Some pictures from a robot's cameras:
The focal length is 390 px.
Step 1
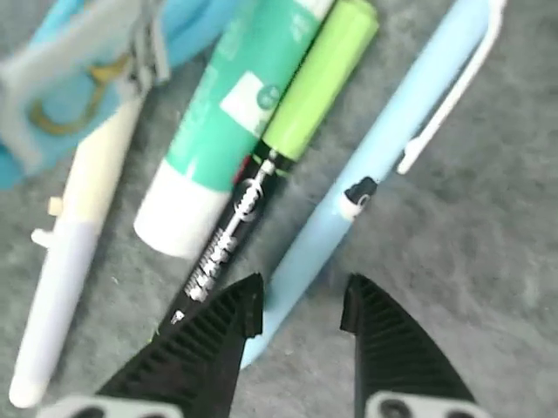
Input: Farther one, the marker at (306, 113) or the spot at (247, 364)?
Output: spot at (247, 364)
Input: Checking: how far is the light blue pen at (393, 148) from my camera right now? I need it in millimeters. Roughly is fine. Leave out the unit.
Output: 105
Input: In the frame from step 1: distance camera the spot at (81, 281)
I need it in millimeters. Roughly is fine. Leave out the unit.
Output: 124
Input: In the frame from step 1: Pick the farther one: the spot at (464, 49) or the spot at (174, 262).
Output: spot at (174, 262)
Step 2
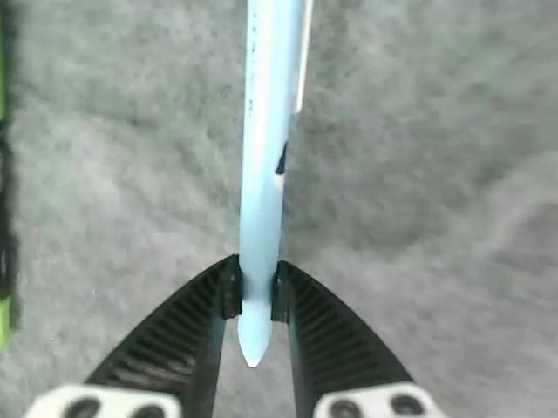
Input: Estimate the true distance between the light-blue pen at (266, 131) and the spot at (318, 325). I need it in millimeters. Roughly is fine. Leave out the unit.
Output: 53
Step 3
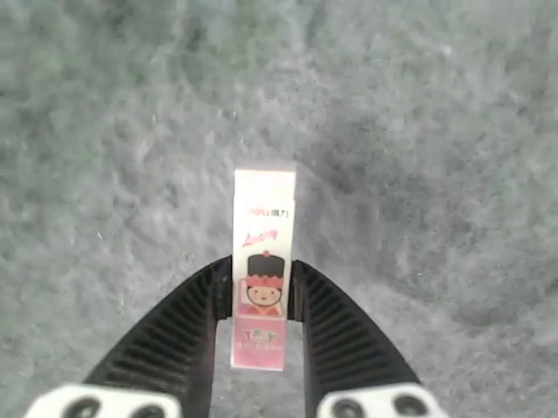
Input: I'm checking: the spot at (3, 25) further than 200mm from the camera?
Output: No
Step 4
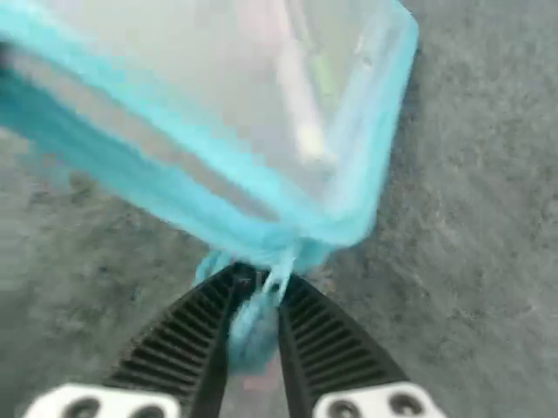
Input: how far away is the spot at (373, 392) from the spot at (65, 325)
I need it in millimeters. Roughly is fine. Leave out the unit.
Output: 184
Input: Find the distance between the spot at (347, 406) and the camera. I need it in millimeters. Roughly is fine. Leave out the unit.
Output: 75
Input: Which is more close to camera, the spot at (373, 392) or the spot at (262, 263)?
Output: spot at (373, 392)
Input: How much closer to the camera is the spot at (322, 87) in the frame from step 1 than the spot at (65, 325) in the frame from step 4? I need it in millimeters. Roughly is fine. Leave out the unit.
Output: 106
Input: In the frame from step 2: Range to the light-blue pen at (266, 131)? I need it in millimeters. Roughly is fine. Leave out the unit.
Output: 104
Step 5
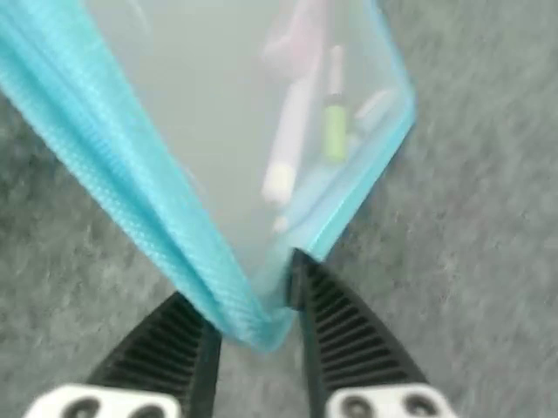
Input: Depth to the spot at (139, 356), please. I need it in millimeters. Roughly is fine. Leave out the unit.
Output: 83
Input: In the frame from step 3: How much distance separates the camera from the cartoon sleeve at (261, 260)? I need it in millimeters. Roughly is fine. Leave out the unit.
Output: 119
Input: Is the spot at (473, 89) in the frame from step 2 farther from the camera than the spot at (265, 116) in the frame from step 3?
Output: No
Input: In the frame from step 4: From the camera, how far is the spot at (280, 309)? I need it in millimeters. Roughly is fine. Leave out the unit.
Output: 111
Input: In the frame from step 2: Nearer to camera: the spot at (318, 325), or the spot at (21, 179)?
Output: spot at (318, 325)
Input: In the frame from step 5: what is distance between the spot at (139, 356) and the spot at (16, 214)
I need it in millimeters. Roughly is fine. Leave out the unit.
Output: 141
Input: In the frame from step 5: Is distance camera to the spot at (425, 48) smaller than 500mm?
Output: Yes
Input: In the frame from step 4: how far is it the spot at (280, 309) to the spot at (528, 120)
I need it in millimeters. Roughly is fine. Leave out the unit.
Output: 207
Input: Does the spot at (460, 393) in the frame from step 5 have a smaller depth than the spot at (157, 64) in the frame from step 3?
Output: No
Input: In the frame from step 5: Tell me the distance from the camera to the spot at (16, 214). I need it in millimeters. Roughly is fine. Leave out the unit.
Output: 184
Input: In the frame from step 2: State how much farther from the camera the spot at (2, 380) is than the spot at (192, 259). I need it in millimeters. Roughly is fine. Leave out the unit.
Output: 32
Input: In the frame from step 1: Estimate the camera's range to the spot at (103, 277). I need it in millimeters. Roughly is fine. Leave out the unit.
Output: 125
